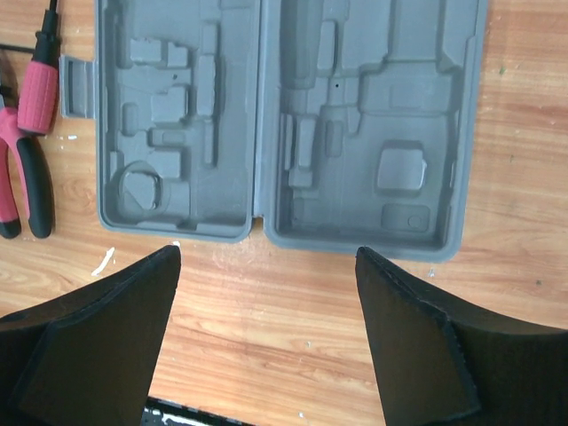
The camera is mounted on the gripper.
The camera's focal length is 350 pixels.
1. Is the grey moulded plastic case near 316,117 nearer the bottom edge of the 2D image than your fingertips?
no
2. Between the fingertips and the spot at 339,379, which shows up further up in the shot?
the fingertips
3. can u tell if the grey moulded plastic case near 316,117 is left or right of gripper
right
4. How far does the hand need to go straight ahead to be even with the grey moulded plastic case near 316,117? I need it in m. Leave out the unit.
0.110
